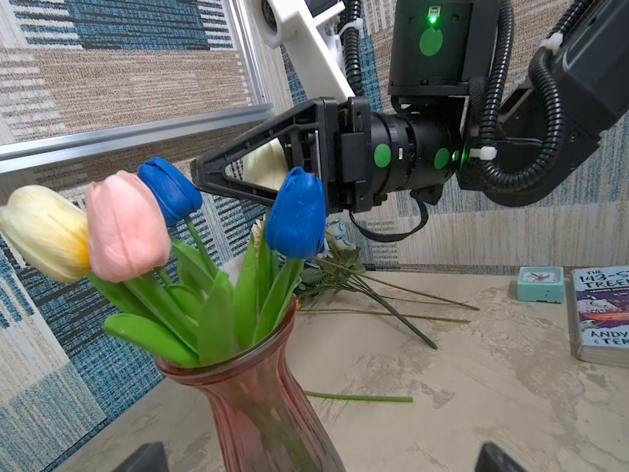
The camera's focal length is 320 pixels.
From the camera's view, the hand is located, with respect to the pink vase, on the right.
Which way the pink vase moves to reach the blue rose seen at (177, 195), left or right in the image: left.
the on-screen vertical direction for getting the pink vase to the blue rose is up
